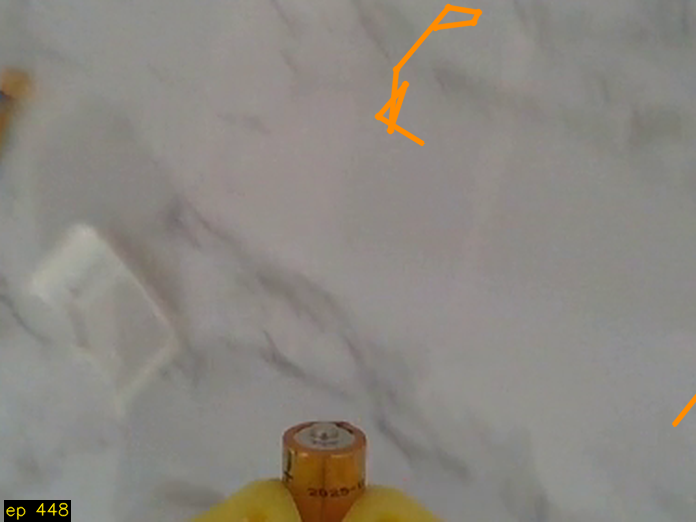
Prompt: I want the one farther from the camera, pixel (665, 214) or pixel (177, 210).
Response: pixel (177, 210)

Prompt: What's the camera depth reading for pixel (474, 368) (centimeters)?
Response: about 20.7 centimeters

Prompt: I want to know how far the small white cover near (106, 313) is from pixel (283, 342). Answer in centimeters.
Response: about 6.6 centimeters

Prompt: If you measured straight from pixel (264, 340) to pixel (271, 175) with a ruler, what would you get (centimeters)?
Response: about 5.2 centimeters

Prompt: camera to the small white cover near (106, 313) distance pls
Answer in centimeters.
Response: about 24.6 centimeters

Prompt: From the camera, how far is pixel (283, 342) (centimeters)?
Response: about 22.5 centimeters

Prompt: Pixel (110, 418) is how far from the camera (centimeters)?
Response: about 24.1 centimeters

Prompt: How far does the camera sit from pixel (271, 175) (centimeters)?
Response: about 23.1 centimeters

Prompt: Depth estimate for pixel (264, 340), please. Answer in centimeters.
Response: about 22.7 centimeters

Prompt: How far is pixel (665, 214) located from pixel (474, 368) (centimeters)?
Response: about 6.5 centimeters

